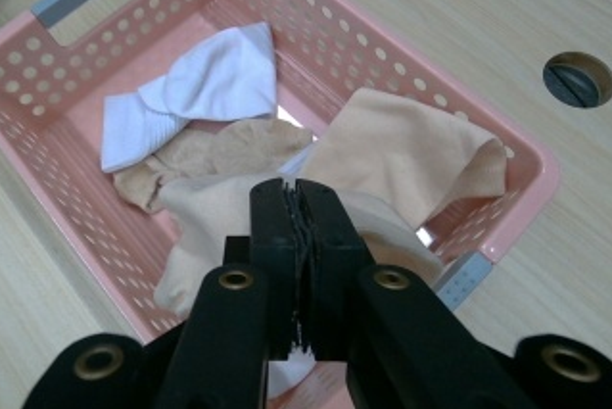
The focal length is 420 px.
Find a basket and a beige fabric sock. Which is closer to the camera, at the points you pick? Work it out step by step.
Basket: at (33, 83), depth ≈ 29.6 cm
Beige fabric sock: at (398, 152), depth ≈ 25.1 cm
Depths: 25.1 < 29.6
Closer to the camera: beige fabric sock
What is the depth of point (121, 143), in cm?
30.2
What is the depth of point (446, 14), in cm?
33.8
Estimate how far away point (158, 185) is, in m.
0.294
